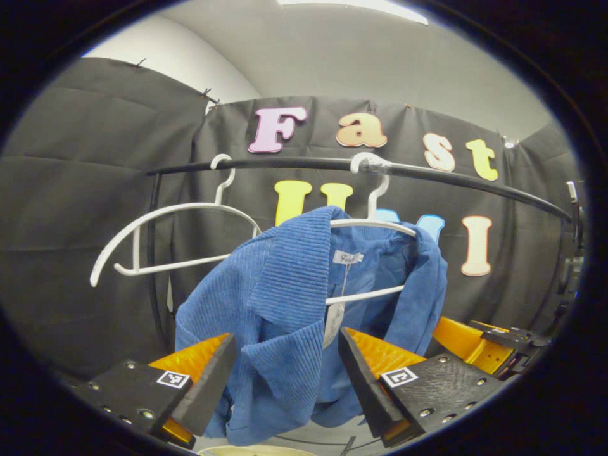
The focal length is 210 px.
[request] If I drew a straight line from pixel [420, 283] to pixel [436, 236], how long would it be? Give it in centimetres.
[reply] 64.2 centimetres
[request] How much distance lies between pixel [138, 332] and pixel [449, 250], point to point? Give it in centimetres.
[reply] 149.9 centimetres
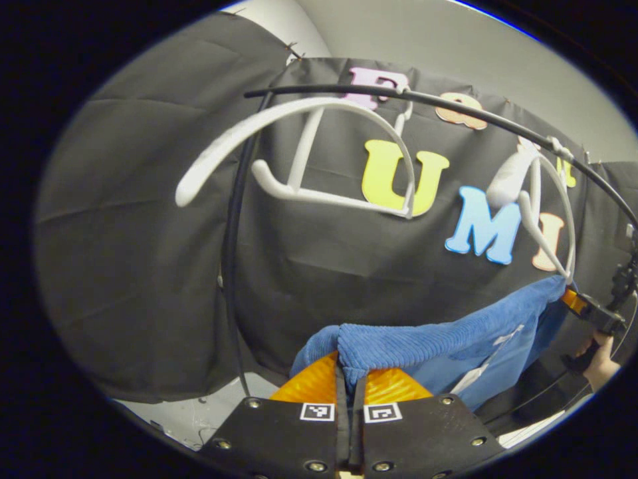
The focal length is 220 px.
[request] If I drew a straight line from pixel [338, 146] to pixel [201, 209], how long would it be? Give it in centimetres.
[reply] 58.5 centimetres
[request] How much distance lies between pixel [199, 140] and pixel [476, 137], point to point? Give it in centimetres.
[reply] 107.7 centimetres
